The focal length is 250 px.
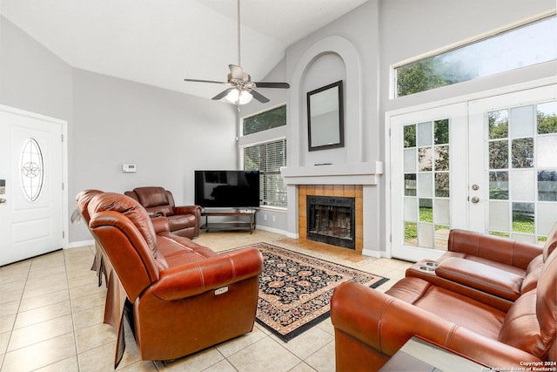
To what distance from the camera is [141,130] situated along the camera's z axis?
5.11 meters

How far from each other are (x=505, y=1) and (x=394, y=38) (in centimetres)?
117

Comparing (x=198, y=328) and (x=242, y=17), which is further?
(x=242, y=17)

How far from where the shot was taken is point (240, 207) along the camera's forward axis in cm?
553

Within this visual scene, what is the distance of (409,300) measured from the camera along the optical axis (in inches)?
55.9

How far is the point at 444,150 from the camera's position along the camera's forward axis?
124 inches

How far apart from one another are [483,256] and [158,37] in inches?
208

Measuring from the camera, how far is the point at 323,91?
14.3ft

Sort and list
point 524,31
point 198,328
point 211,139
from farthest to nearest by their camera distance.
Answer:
point 211,139, point 524,31, point 198,328

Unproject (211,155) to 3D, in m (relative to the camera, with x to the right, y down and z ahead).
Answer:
(-1.63, -0.74, 6.11)

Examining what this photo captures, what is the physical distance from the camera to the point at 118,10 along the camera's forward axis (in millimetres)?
3691

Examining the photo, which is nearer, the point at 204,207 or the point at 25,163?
the point at 25,163

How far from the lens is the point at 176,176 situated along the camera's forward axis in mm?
5590

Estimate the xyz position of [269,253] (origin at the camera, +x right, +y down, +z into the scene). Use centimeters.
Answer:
(-14, 102, 385)

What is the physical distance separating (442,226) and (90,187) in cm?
569

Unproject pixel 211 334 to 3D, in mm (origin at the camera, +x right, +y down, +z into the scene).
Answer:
(-437, 972, 1655)

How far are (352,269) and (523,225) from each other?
1.83m

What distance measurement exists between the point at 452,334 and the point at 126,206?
172cm

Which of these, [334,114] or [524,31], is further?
[334,114]

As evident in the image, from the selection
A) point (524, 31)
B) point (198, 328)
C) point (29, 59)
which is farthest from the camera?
point (29, 59)

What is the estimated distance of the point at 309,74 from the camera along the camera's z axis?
4668 millimetres

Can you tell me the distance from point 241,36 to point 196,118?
7.07ft

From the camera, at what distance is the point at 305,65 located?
4.58 metres
